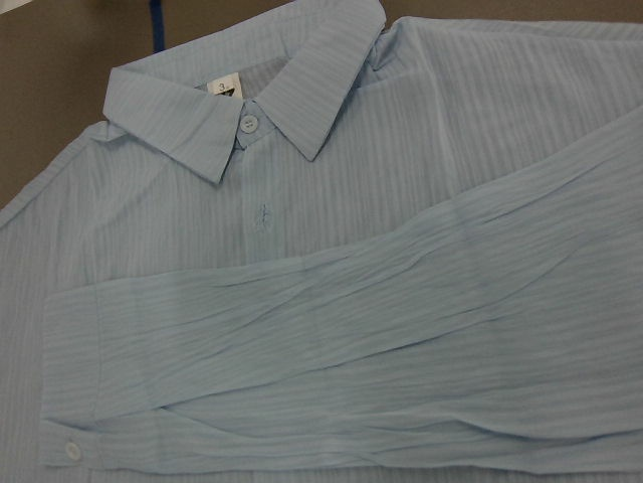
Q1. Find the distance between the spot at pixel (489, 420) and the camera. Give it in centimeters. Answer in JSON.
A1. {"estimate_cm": 23.0}

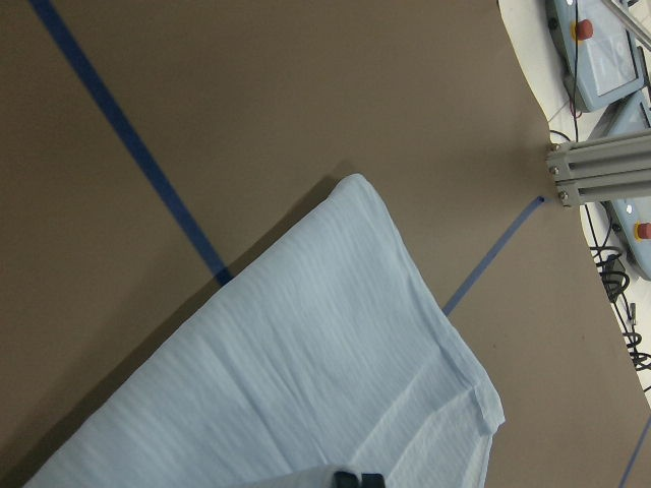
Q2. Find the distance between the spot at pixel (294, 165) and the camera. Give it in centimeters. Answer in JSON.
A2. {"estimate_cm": 34.0}

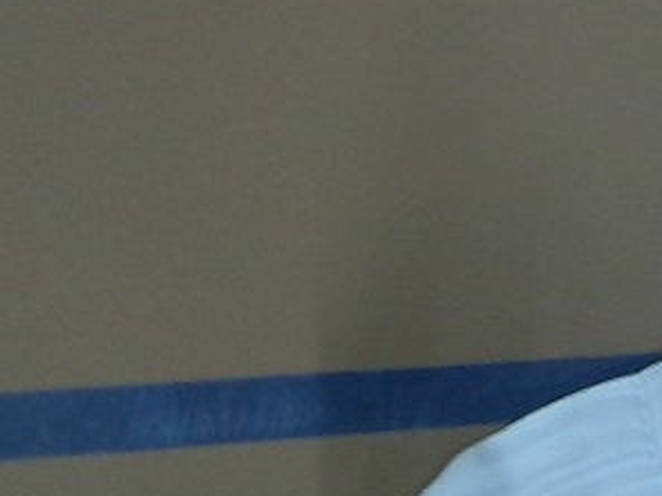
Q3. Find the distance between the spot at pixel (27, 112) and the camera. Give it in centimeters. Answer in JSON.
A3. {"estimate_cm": 15.8}

